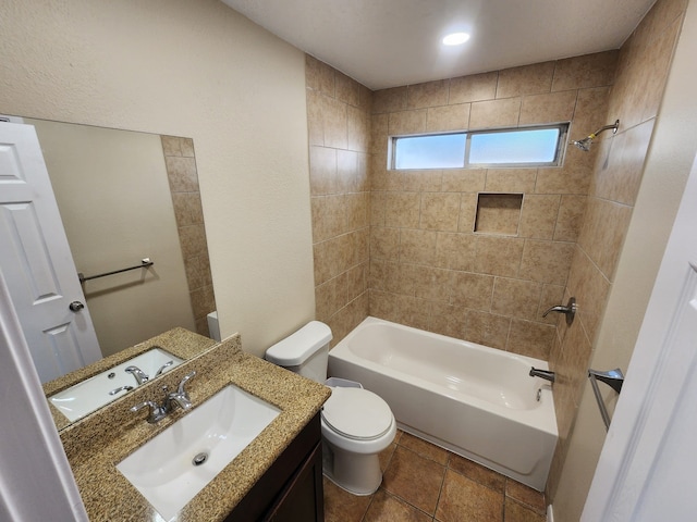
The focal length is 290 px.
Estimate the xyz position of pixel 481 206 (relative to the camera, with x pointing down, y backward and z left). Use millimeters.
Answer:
(-419, -2176, -1016)

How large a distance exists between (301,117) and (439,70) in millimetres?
986

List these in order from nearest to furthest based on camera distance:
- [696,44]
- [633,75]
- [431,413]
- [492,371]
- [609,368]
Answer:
[696,44]
[609,368]
[633,75]
[431,413]
[492,371]

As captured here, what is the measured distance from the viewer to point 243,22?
1.24 metres

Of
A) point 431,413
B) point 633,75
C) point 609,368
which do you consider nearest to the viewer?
point 609,368

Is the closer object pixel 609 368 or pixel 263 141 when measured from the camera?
pixel 609 368

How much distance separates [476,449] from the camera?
1.80 meters

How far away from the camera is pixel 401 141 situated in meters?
2.38

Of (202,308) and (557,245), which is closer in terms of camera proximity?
(202,308)

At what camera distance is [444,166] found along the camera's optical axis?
219 cm

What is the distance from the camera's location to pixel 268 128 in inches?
56.4

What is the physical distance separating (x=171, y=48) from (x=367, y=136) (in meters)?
1.54

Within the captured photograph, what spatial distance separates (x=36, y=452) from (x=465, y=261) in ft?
7.65

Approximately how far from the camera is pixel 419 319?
2584mm

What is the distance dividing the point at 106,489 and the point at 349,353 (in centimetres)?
160

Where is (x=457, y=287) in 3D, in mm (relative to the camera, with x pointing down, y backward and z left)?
(218, -2336, -895)

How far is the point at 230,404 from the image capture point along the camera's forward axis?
3.93 ft

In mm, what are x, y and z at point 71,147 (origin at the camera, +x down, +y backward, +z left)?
(-333, -835, 810)

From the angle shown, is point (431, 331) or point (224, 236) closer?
point (224, 236)

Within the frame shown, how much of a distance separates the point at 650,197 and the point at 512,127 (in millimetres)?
1246

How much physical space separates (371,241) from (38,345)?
215 centimetres

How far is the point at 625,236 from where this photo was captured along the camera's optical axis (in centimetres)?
106

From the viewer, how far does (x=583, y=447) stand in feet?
3.82
